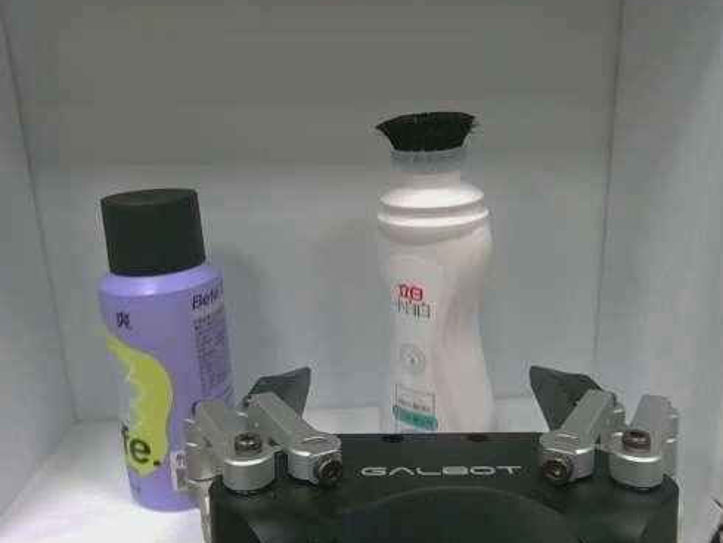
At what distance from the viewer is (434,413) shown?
0.711 feet

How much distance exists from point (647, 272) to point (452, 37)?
13.3cm

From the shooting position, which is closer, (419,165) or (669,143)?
(419,165)

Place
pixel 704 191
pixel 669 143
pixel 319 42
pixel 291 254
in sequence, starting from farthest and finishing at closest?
pixel 291 254
pixel 319 42
pixel 669 143
pixel 704 191

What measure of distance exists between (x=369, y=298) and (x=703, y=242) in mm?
149

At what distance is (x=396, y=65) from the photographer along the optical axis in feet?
0.84

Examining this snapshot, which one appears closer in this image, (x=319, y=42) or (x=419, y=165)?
(x=419, y=165)

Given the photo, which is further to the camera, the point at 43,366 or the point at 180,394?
the point at 43,366

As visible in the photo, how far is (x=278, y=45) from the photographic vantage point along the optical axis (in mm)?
250

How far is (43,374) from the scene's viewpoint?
0.27 m

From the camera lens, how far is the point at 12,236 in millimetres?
244

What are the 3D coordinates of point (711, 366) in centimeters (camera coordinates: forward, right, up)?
(19.2, 12.0, -3.3)

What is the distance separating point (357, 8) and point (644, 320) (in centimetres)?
18.4

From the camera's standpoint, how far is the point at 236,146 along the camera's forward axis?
26.3 cm

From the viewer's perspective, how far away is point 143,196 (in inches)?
8.44

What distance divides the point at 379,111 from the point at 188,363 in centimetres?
13.6

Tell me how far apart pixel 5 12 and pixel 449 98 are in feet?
0.62

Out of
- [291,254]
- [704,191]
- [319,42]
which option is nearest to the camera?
[704,191]

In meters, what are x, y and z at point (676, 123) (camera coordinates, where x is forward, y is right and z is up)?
(0.210, 0.119, 0.056)

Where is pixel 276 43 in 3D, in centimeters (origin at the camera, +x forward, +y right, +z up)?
(25.0, -3.7, 9.9)

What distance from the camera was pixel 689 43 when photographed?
0.20m

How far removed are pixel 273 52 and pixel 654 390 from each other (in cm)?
21.8

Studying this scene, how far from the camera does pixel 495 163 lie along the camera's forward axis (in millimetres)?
270
